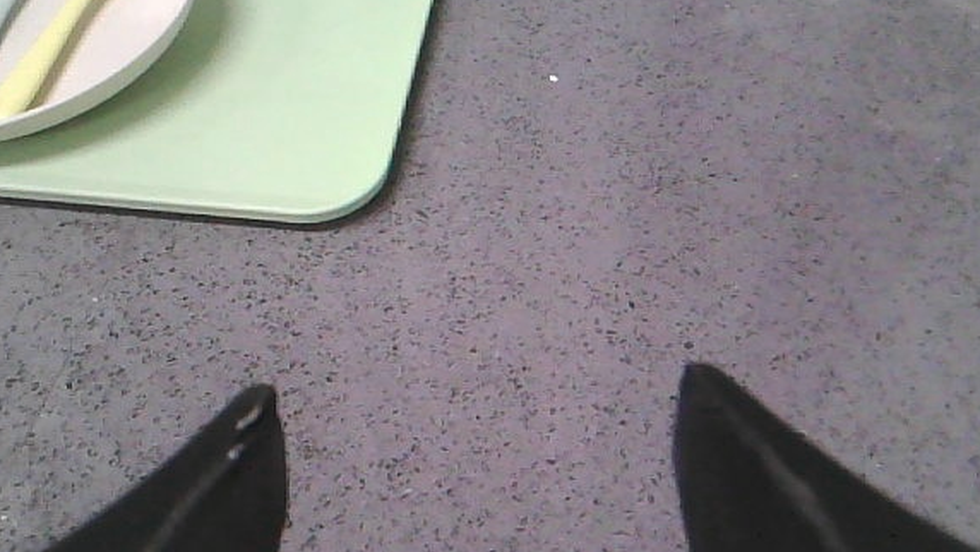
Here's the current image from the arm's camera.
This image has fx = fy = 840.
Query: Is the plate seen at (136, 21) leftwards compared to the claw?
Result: yes
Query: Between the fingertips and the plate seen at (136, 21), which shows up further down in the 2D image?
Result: the fingertips
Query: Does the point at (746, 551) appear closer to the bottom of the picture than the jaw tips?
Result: yes
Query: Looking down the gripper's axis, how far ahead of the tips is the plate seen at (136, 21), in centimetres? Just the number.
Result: 36.9
